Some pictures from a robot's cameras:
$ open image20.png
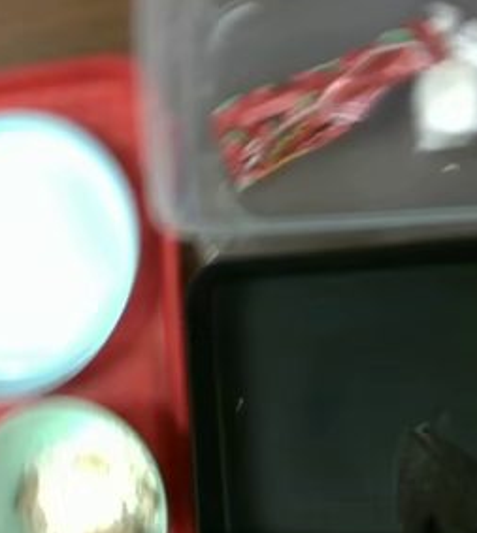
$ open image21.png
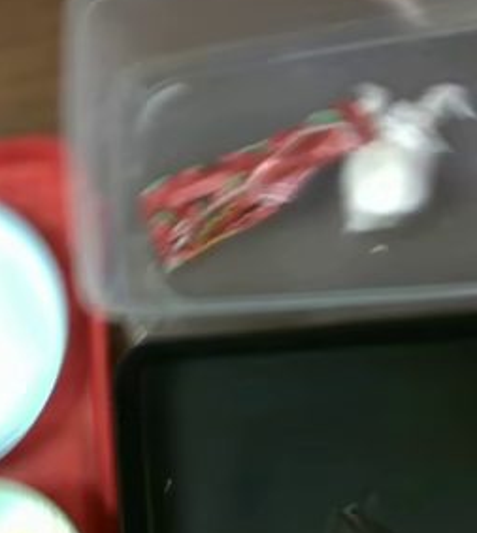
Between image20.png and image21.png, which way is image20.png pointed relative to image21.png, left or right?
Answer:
left
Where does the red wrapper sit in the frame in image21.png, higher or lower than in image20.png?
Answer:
lower
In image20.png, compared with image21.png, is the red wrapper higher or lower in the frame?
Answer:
higher
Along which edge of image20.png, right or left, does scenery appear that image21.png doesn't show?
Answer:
left
